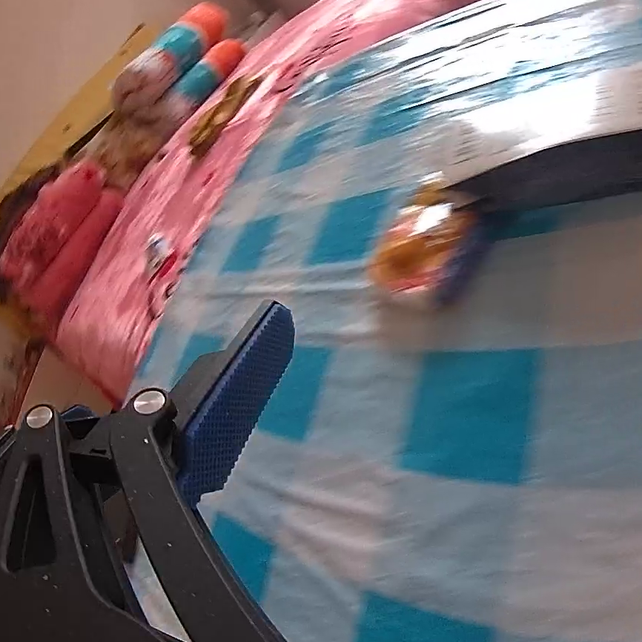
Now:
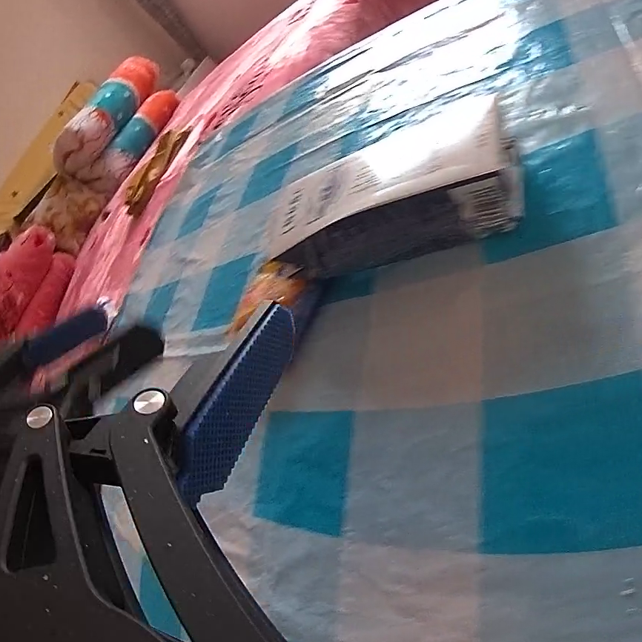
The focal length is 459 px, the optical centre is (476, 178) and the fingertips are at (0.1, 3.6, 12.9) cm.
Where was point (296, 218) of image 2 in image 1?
[475, 148]
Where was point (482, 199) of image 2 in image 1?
out of view
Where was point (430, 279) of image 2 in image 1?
[622, 218]
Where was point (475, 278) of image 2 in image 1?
out of view
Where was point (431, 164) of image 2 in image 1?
[639, 106]
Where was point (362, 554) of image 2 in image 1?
[550, 502]
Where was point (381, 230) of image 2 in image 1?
[577, 166]
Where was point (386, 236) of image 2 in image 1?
[581, 173]
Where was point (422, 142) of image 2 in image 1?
[618, 87]
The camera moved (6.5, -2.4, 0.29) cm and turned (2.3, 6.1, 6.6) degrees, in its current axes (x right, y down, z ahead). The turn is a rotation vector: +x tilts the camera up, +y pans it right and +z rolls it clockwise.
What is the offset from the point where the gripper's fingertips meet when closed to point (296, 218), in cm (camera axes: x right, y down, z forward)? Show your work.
Match in image 1: (475, 148)
Lens distortion: too large to triangulate
Estimated depth ≈ 21.6 cm
Right of the camera ≈ -9.0 cm
Down from the camera ≈ 2.0 cm
From the fingertips = (right, down, depth) − fingertips = (-9.0, 2.0, 21.6) − (0.1, 3.6, 12.9) = (-9.1, -1.6, 8.7) cm
Is that point where the fingertips would close? no
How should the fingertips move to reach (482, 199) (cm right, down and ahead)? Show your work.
Match in image 1: out of view, so can't triangulate
Estimated depth ≈ 17.8 cm
Right of the camera = (x − centre x) × depth ÷ focal length = (482 − 476) × 17.8 ÷ 459 = 0.2 cm
Down from the camera = (y − centre y) × depth ÷ focal length = (199 − 178) × 17.8 ÷ 459 = 0.8 cm
From the fingertips = (right, down, depth) − fingertips = (0.2, 0.8, 17.8) − (0.1, 3.6, 12.9) = (0.1, -2.8, 4.9) cm
Is that point where the fingertips would close? no
